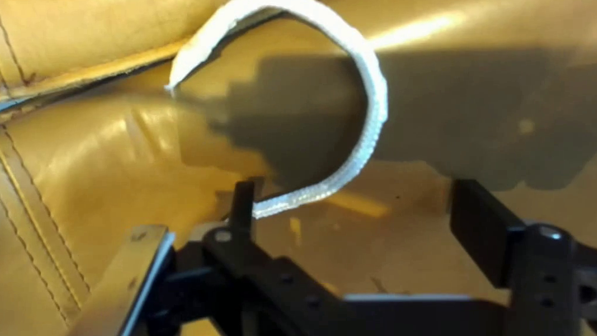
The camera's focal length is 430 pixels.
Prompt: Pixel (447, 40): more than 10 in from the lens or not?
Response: Nope

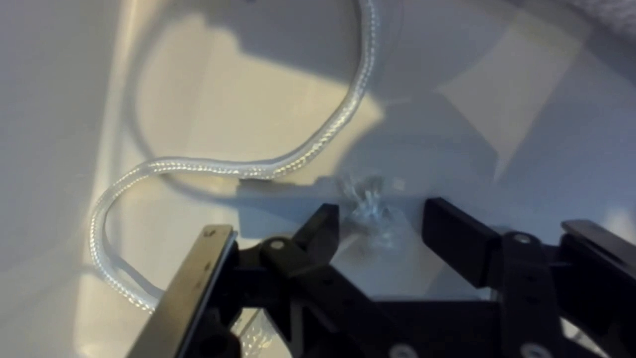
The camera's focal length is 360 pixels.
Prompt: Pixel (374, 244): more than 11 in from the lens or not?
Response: Nope

